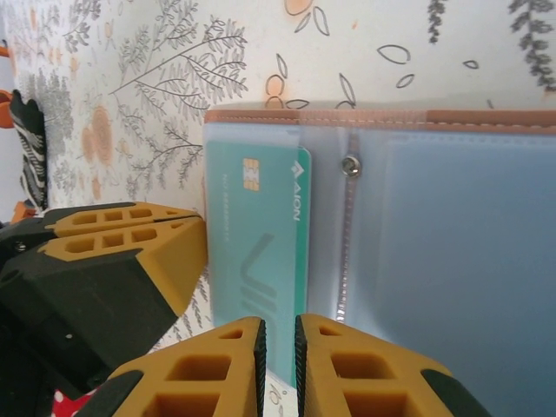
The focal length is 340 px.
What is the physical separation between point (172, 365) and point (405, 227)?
0.210 feet

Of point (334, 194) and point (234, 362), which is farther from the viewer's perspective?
point (334, 194)

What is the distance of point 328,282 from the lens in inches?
4.38

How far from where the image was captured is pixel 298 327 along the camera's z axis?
8.4 centimetres

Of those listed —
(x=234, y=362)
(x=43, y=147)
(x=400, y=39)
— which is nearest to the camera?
(x=234, y=362)

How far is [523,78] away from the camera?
0.236ft

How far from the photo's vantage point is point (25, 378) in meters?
0.119

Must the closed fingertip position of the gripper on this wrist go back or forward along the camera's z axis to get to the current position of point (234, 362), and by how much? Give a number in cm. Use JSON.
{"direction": "back", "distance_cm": 2.7}

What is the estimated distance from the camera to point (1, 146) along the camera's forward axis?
0.573m

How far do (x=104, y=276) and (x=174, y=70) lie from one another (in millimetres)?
108

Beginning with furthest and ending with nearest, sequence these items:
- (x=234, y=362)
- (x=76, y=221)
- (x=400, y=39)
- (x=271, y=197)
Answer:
(x=76, y=221)
(x=271, y=197)
(x=400, y=39)
(x=234, y=362)

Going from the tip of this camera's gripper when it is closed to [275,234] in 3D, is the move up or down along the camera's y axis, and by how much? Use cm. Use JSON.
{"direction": "up", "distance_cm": 2.5}

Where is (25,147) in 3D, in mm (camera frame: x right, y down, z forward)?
(-344, -82, 460)

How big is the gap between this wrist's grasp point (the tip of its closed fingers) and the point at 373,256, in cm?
3.4

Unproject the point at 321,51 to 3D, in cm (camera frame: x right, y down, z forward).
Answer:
(1.3, -4.9, 10.7)

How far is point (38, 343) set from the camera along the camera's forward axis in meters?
0.127

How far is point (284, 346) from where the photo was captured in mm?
130

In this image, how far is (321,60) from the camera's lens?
10.8 centimetres

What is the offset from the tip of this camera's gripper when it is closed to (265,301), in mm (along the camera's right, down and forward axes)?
(-6, 2, 38)

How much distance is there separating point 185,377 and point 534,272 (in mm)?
76

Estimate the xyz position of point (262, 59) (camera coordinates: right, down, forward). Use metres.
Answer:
(-0.006, -0.055, 0.127)

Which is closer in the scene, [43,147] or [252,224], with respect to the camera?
[252,224]

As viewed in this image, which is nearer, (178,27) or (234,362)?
(234,362)

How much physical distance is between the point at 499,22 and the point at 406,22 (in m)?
0.022

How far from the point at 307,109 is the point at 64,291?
104mm

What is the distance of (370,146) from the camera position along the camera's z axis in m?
0.096

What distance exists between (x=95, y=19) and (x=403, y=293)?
0.883 ft
